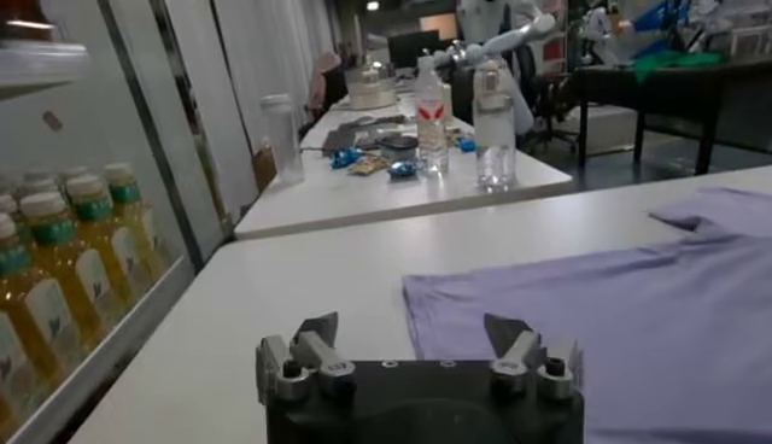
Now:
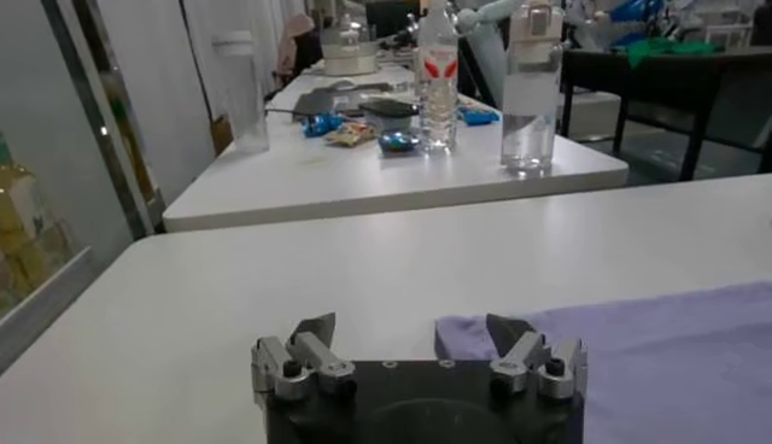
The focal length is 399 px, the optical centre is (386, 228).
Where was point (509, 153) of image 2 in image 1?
[481, 175]
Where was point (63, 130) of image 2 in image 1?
[137, 172]
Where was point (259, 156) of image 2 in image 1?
[298, 185]
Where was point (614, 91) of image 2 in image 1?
[624, 104]
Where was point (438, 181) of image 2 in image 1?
[432, 197]
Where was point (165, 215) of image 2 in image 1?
[236, 230]
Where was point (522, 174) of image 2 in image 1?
[490, 189]
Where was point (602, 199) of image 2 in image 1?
[541, 204]
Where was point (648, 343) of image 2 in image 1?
[528, 284]
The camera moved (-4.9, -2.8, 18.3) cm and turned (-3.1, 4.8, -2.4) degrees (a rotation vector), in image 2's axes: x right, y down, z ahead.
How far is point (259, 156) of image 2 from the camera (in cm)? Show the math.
Same point in image 1: (298, 185)
Lens distortion: small
Without the rotation = (298, 185) rotated by (3.1, -4.8, 2.4) degrees = (264, 157)
Parallax in x = 264 - 259 = 5 px, too small to triangulate
Depth by eye ≈ 67.3 cm
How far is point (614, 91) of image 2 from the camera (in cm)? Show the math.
Same point in image 1: (624, 104)
Lens distortion: small
Without the rotation = (624, 104) rotated by (3.1, -4.8, 2.4) degrees = (590, 95)
Parallax in x = 590 - 614 = -24 px
Pixels from centre = 590 - 386 = 204 px
Depth = (focal length × move right - pixels from centre × move ahead) / parallax = (399 × (-4.9) - 204 × 18.3) / (-24) = (-1955.1 - 3733.2) / (-24) = -5688.3 / (-24) = 237.0 cm
